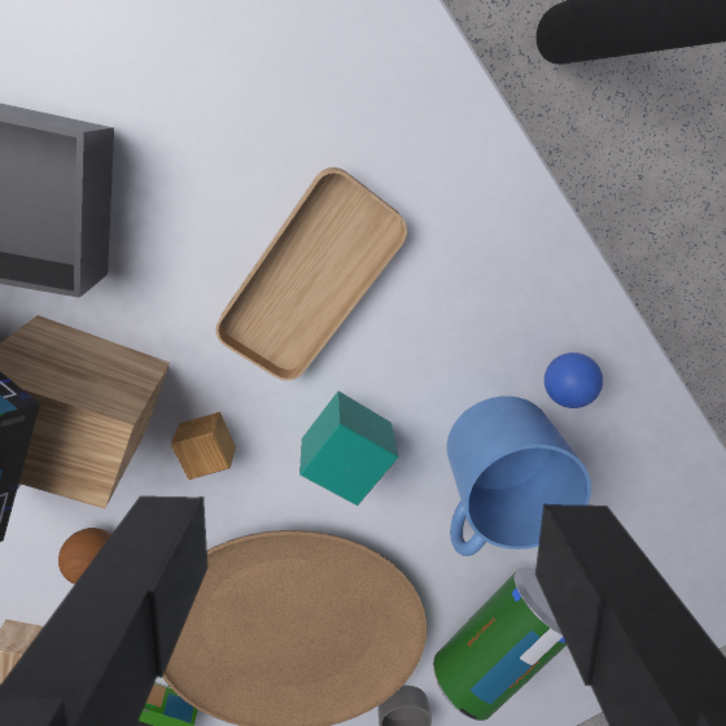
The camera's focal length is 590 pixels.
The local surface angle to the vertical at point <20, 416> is 31°.
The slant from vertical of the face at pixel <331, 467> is 90°.
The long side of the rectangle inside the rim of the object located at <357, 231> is 5 inches.
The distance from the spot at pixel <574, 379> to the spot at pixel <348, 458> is 6 inches.
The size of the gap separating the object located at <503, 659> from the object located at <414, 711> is 2 inches.
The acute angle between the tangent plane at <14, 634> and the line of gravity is 0°.
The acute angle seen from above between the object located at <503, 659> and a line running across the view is 56°.
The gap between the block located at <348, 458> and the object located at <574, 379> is 4 inches.
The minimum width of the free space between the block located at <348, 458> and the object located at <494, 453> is 2 inches.
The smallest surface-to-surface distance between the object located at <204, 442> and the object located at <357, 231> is 2 inches.
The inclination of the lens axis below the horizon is 65°.
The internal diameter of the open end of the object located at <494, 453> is 3 inches.
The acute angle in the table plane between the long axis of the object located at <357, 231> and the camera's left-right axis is 53°.
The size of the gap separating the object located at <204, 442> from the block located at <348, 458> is 2 inches.
